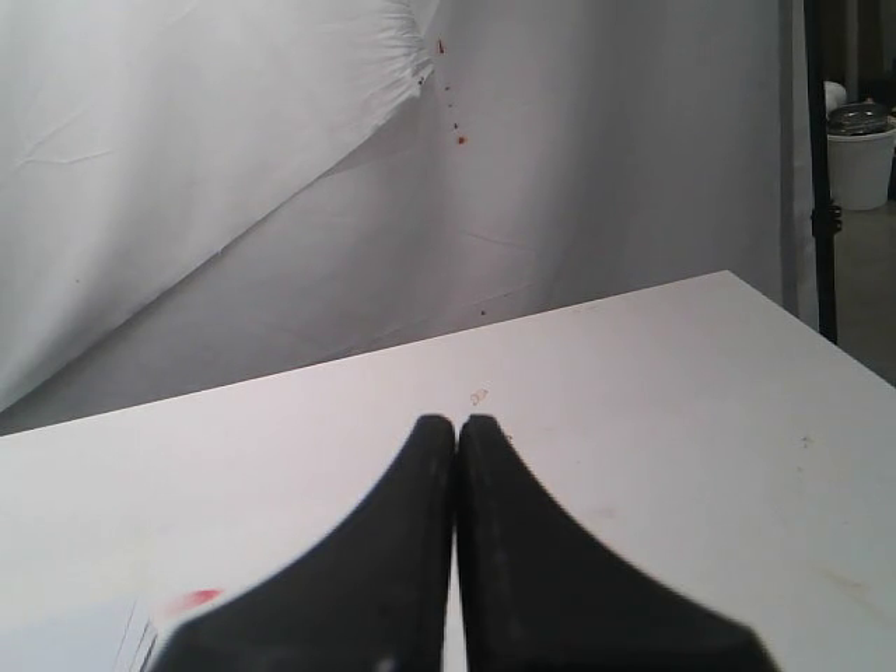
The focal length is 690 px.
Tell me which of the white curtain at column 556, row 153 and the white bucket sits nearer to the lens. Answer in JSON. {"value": "white curtain"}
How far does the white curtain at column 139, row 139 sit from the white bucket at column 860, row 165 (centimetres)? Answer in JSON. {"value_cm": 238.8}
